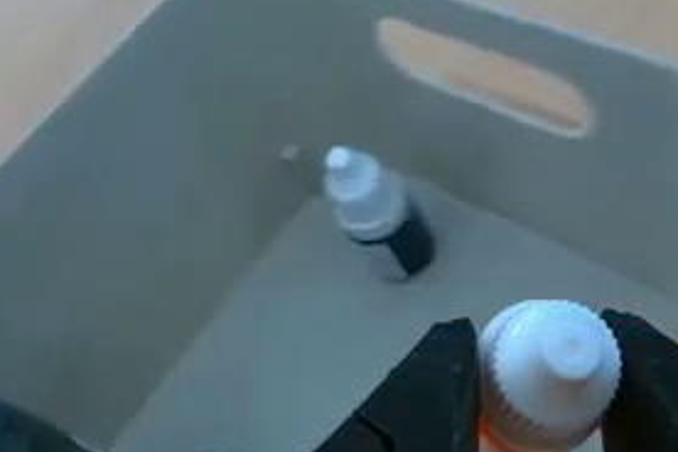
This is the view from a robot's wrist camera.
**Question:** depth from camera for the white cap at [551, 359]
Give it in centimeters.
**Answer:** 8.3

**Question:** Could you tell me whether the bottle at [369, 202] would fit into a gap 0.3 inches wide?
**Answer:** no

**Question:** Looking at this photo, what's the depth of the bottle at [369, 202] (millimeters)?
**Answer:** 190

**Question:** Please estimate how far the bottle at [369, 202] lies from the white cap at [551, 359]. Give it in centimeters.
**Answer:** 11.3

